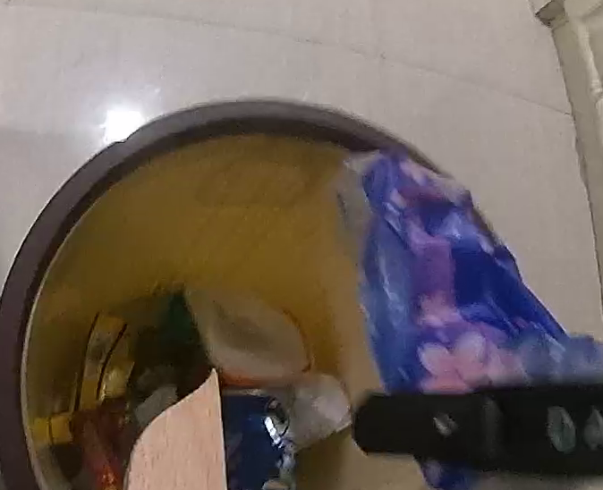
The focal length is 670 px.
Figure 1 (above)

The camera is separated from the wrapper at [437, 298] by 20.4 cm.
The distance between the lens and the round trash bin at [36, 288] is 23.4 cm.
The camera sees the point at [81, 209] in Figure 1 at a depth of 25.3 cm.
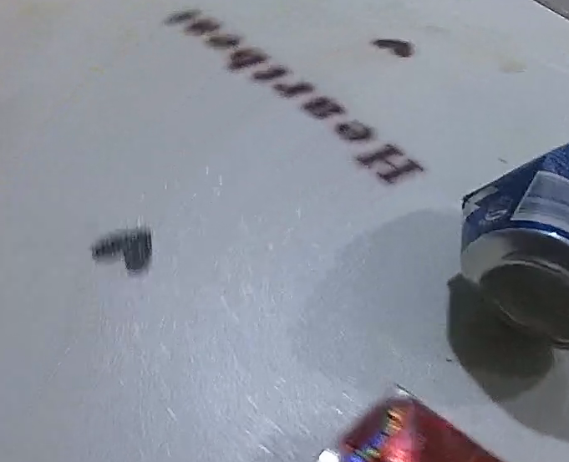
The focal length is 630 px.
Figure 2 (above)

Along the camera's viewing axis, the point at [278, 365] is 21.4 cm out.
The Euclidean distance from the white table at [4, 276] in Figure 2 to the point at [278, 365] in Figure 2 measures 11.7 cm.
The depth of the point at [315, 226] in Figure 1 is 38.5 cm.
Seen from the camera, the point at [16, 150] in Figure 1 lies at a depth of 75.2 cm.
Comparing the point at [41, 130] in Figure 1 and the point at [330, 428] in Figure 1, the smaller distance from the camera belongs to the point at [330, 428] in Figure 1.
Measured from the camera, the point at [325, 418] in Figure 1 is 42.7 cm away.
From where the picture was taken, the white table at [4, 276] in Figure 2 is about 23.4 cm away.
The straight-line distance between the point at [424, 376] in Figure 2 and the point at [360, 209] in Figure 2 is 9.1 cm.
